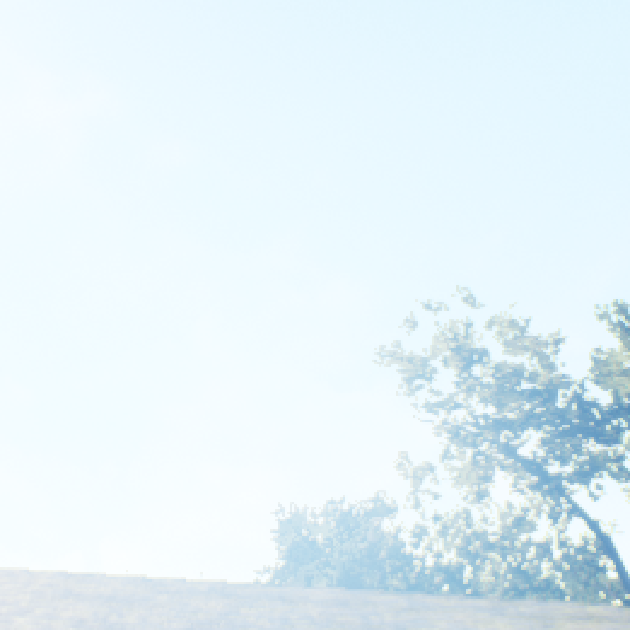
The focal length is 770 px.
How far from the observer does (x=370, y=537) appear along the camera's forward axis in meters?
76.8

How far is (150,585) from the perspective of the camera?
1265 cm

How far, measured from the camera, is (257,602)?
11.8 meters

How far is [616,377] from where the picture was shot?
28567 millimetres

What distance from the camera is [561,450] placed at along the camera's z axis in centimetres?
3157

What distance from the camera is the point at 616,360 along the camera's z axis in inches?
1216

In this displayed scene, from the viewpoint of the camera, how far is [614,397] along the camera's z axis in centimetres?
2952
